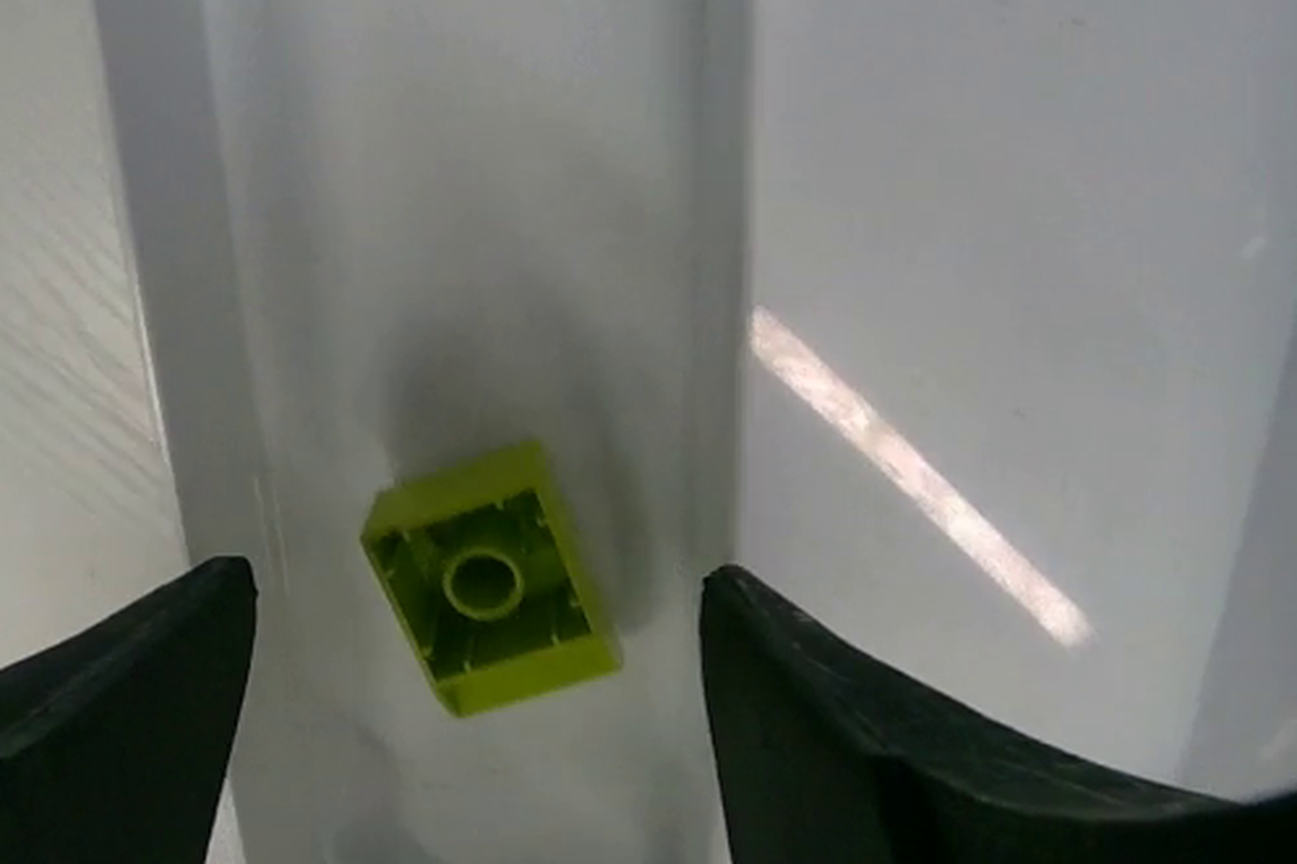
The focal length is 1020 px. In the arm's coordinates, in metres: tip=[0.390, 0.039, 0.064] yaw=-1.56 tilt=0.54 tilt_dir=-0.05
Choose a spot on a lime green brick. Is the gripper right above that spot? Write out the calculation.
Lime green brick: pixel (489, 583)
Going straight down, the gripper lands at: (471, 542)
Gap right in the picture ≈ 0.003 m
Gap up in the picture ≈ -0.009 m
Picture right, in the arm's axes = (cos(yaw), sin(yaw)) = (cos(-1.56), sin(-1.56)) = (0.011, -1.000)
Picture up, in the arm's axes = (-sin(yaw), cos(yaw)) = (1.000, 0.011)
Move = gap right · picture right + gap up · picture up = 0.003 · (0.011, -1.000) + (-0.009) · (1.000, 0.011) = (-0.009, -0.003) m
Target = tip + move = (0.390, 0.039) + (-0.009, -0.003) = (0.381, 0.036) m
Distance to move = √((-0.009)² + (-0.003)²) = 0.009 m
Lined up (within 0.02 m)? 0.009 < 0.02, so yes
